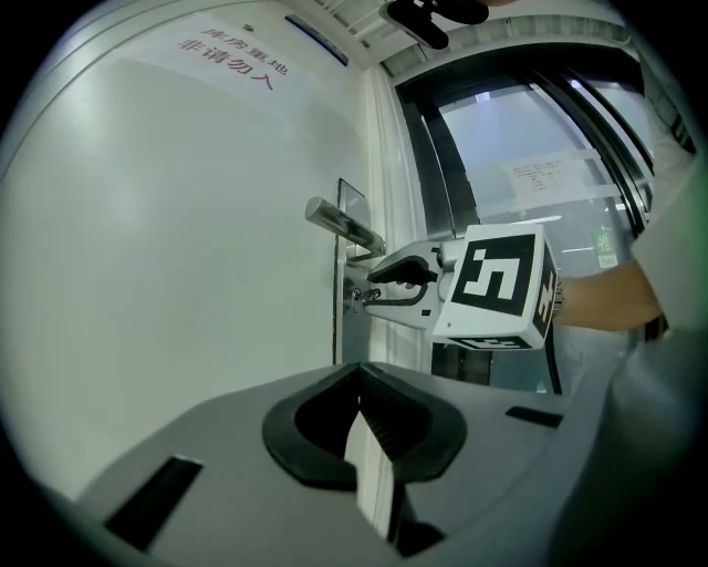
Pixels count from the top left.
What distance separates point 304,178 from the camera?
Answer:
204 mm
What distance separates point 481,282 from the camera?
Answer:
93 mm
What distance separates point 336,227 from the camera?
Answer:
158 mm
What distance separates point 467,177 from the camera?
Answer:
561 mm
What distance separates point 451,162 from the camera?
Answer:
604 mm
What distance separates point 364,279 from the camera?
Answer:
267 mm
